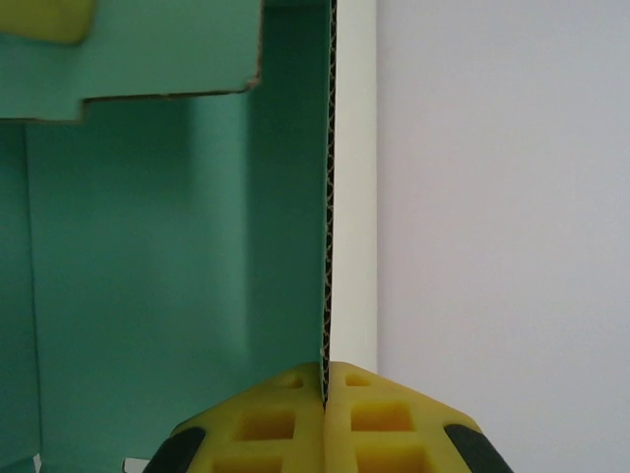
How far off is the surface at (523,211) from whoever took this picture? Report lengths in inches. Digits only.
16.6
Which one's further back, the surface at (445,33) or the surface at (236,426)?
surface at (445,33)
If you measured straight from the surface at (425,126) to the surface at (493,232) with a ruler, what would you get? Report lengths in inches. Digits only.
5.8
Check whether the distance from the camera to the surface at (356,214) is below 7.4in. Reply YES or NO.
NO.
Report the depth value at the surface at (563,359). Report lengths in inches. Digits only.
16.6
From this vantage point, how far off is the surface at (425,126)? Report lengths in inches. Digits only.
18.1
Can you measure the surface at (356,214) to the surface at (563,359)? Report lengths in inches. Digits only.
11.0
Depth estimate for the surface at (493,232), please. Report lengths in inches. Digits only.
17.3
